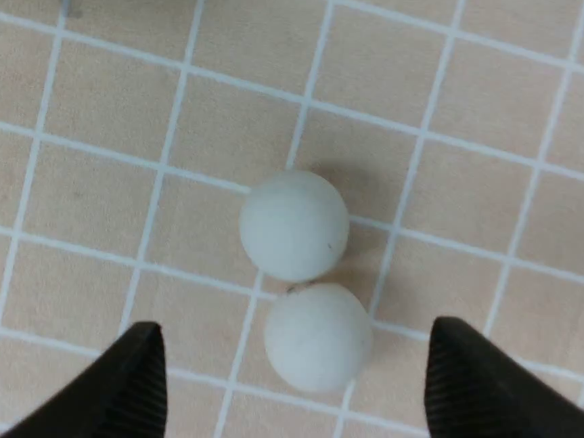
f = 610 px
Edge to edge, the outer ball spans 3.8 cm.
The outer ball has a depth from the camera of 20.8 cm.
